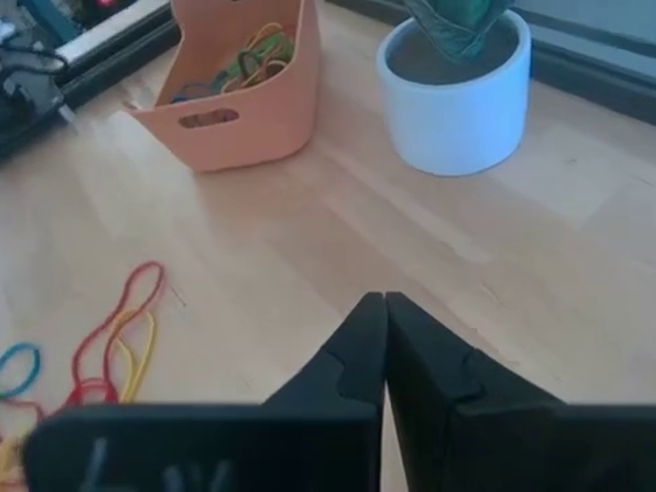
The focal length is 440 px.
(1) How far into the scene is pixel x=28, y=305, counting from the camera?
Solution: That's 35.5 centimetres.
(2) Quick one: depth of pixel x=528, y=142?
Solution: Roughly 31.0 centimetres from the viewpoint.
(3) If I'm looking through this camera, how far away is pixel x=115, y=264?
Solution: Looks like 35.6 centimetres.
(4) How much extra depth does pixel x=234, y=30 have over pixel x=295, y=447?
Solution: The gap is 43.3 centimetres.
